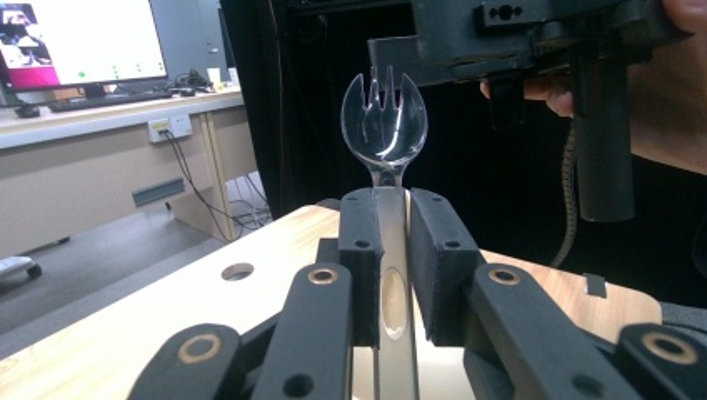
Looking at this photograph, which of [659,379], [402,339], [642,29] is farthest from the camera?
[642,29]

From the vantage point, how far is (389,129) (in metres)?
0.125

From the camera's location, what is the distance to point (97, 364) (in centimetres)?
39.7

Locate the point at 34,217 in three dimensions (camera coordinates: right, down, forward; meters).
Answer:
(-1.057, 0.057, 1.188)

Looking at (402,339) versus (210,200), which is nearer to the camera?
(402,339)

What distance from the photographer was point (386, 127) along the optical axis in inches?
4.93

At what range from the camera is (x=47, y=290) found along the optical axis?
145.2cm

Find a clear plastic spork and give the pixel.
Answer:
(384,125)

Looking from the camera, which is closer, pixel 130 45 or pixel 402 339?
pixel 402 339

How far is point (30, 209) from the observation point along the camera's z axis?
1.179m

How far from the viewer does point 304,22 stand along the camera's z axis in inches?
58.06

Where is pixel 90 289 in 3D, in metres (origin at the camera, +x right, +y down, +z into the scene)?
(-1.060, 0.358, 1.447)

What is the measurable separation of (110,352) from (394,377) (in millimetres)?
450

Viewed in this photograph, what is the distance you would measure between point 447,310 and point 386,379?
1.08 inches

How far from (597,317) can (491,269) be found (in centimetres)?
45.1

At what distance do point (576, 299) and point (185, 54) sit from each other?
429.1 centimetres

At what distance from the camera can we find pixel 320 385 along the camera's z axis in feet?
0.152

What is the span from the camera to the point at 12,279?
1.532 meters
